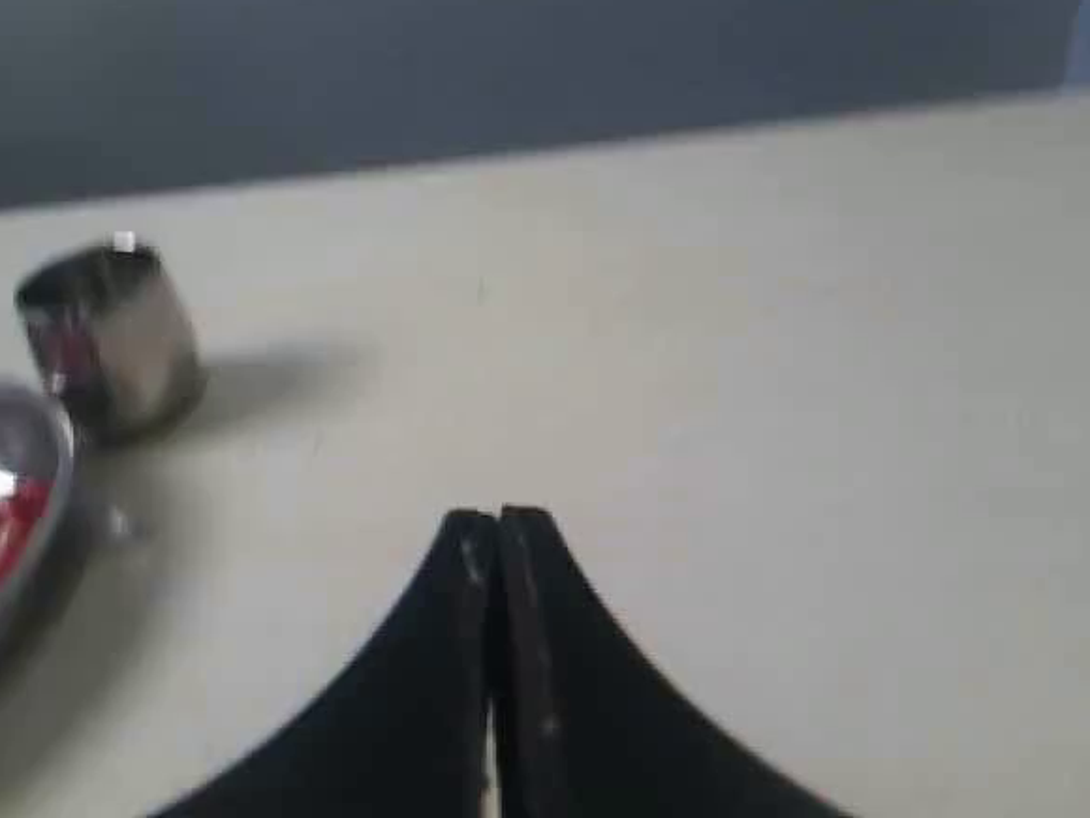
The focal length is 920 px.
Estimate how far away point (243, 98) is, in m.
0.80
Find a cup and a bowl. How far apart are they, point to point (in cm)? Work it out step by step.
Cup: pixel (109, 339), depth ≈ 43.4 cm
Bowl: pixel (10, 582), depth ≈ 34.0 cm
Offset in the image plane ≈ 8.7 cm
Depth offset = 43.4 − 34.0 = 9.4 cm
Straight-line distance = √(offset in the image plane² + depth offset²) = √(8.7² + 9.4²) = 12.8 cm
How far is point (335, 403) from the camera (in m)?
0.47
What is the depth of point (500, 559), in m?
0.10
